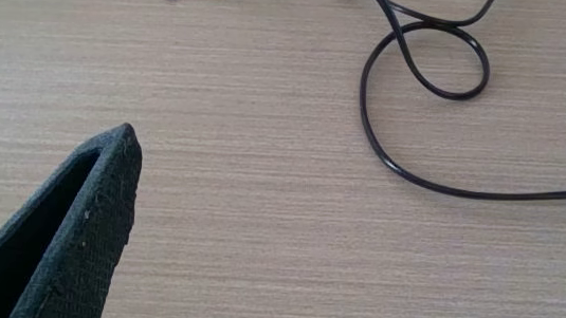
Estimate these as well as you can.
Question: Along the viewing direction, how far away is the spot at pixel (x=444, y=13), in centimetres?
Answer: about 42.0 cm

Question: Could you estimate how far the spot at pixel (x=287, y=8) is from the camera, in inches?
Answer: about 16.8 in

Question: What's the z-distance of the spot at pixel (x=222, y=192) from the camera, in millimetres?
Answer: about 342 mm

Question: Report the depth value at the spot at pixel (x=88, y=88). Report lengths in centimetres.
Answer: about 39.2 cm

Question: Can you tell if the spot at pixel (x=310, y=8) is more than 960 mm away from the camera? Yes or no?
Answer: no

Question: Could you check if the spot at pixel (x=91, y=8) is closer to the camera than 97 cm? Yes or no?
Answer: yes

